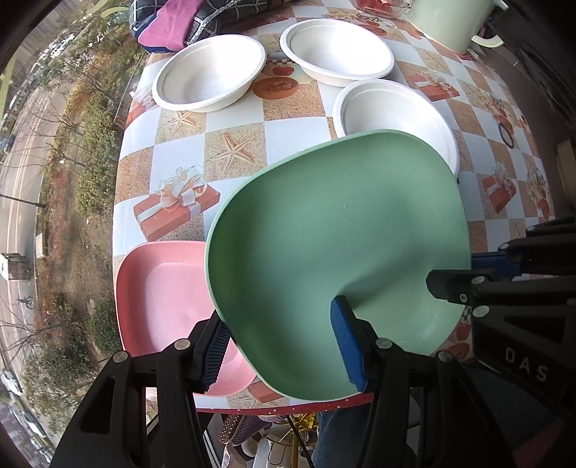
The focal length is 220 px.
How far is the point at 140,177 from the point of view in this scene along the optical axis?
20.7 cm

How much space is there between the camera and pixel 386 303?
130 millimetres

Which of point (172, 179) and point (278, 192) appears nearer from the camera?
point (278, 192)

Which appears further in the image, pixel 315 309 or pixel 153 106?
pixel 153 106

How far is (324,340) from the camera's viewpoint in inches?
4.88

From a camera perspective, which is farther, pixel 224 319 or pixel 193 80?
pixel 193 80

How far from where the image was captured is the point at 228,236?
10.4 centimetres

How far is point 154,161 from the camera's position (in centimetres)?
20.7

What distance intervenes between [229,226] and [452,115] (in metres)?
0.319

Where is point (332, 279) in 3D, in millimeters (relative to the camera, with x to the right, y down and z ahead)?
(28, 19, 125)

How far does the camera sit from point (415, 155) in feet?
0.336

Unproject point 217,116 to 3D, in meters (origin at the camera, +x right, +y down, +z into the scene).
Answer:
(-0.073, -0.144, 0.208)

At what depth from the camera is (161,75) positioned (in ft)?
0.589

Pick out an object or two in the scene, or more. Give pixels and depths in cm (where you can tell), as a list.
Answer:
- pink plate [162, 295]: 19.8 cm
- green plate [338, 252]: 12.3 cm
- pale green pot [449, 21]

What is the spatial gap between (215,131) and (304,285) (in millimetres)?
187

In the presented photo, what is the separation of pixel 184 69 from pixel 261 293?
299mm

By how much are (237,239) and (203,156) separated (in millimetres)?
145

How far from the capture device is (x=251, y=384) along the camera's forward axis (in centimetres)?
19.3
